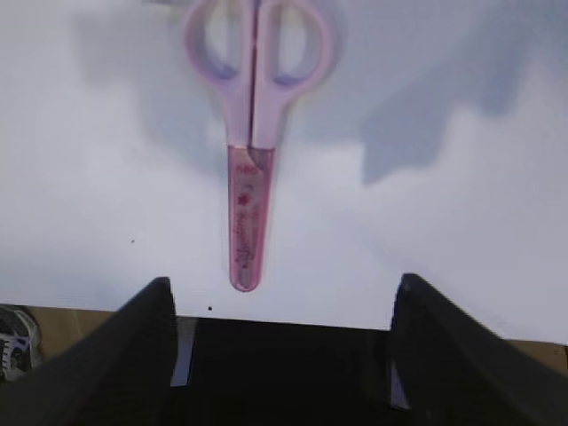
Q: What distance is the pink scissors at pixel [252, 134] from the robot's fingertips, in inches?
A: Something like 2.6in.
